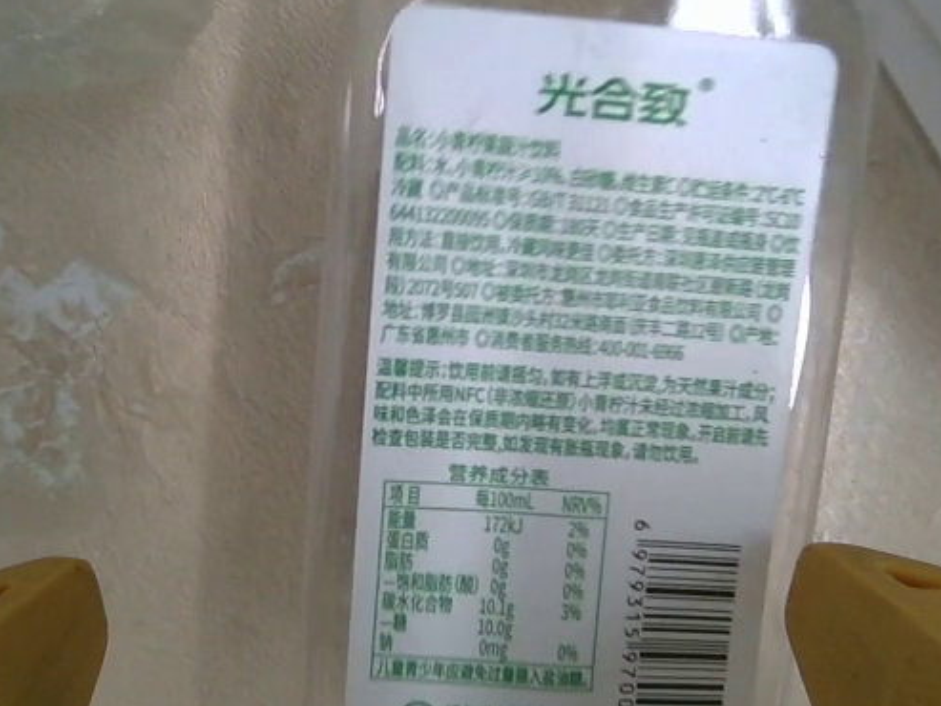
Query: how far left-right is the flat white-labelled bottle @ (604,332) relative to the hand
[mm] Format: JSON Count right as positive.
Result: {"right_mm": 20}
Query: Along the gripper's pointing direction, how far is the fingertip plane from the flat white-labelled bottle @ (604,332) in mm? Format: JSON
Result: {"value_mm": 10}
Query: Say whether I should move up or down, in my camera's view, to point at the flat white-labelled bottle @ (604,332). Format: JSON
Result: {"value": "up"}
